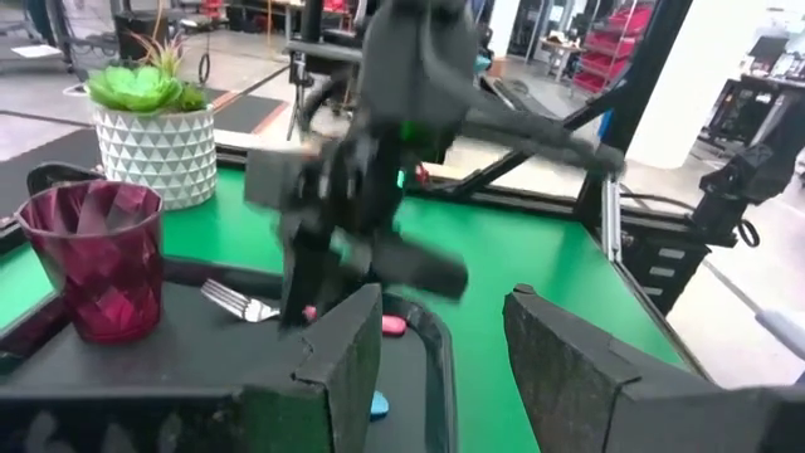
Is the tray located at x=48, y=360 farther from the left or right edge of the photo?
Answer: right
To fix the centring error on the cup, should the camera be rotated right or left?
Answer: left
